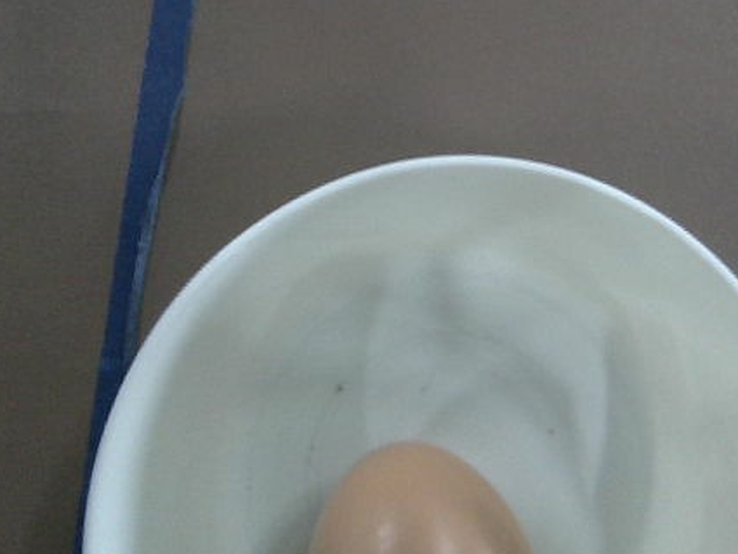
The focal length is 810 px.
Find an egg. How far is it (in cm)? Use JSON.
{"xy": [412, 513], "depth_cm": 16.1}
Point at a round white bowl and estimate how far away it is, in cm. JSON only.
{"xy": [509, 313], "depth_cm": 17.5}
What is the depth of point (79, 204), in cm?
18.2
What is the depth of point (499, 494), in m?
0.17
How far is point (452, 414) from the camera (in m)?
0.18
